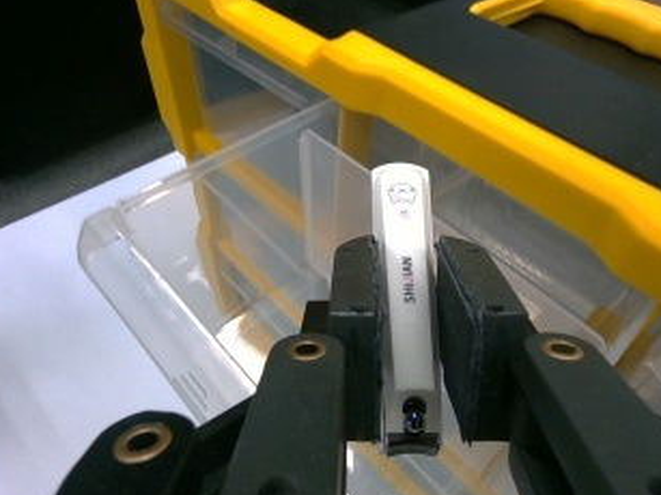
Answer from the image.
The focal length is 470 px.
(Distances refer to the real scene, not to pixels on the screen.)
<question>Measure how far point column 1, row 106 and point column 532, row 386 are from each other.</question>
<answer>About 150.0 cm.</answer>
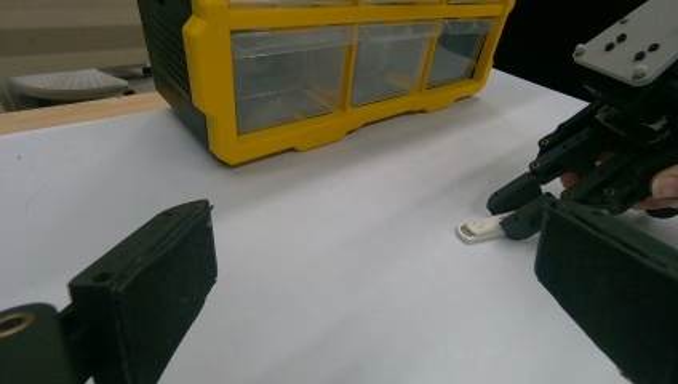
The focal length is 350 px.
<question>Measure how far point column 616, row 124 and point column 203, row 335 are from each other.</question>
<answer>About 28.8 cm.</answer>
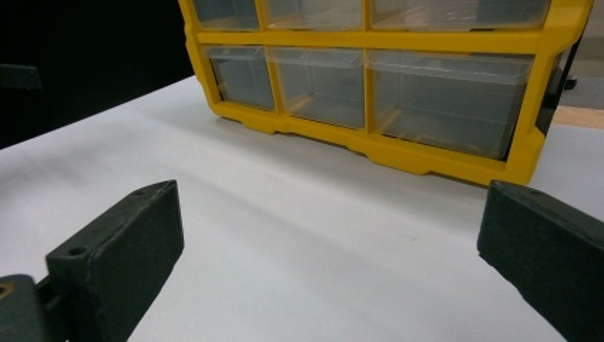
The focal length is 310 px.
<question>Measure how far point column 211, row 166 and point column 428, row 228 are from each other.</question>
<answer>About 23.3 cm.</answer>
